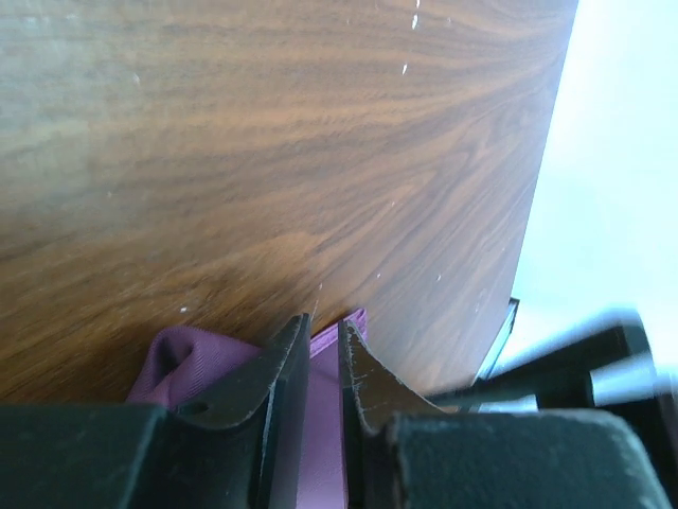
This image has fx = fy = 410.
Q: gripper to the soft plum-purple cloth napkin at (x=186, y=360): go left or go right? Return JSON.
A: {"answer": "left"}
